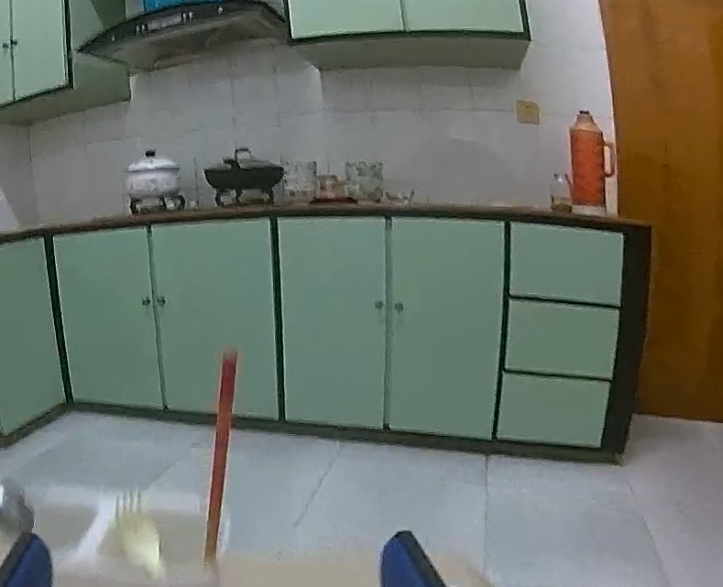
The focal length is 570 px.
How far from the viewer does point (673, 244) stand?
2.085 m

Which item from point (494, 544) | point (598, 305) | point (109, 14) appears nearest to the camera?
point (494, 544)

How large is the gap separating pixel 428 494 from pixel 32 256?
1.664 metres

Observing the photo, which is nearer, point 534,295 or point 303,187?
point 534,295

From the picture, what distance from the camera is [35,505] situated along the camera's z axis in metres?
0.304

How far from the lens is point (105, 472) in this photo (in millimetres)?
1591

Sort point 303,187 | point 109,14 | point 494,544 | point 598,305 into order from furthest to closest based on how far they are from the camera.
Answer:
point 109,14 → point 303,187 → point 598,305 → point 494,544

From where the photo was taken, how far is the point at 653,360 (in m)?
2.176

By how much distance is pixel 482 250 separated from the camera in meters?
1.707

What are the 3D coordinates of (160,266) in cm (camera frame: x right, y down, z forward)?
(-70.5, -10.7, 191.6)

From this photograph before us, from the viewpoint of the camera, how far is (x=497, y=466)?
173.5cm

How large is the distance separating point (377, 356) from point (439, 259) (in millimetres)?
375

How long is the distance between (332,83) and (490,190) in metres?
0.758

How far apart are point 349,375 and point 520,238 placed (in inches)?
28.17

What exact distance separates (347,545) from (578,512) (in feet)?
2.267

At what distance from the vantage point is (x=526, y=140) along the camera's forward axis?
2.134 meters

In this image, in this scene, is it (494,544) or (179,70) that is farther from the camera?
(179,70)

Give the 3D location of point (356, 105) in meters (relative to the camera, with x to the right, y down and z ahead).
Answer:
(0.009, -0.771, 2.232)

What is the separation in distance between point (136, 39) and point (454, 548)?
2016 mm

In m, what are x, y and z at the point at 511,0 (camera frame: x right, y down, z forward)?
(0.542, -0.966, 1.630)

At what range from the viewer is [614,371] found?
167.8 centimetres

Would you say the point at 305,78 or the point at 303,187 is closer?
the point at 303,187

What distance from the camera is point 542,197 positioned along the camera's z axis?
2161 mm
